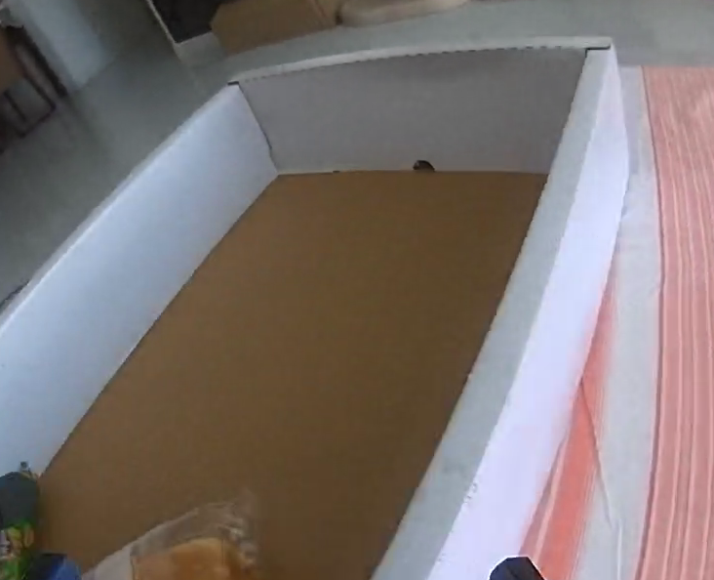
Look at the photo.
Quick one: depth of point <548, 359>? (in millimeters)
roughly 212 millimeters
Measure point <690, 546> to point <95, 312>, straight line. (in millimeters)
roughly 369 millimeters
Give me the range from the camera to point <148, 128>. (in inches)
roughly 103.1 inches
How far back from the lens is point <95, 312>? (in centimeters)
roughly 37.6 centimeters
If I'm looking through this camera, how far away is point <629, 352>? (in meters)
roughly 0.279 meters
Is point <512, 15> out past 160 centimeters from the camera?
yes
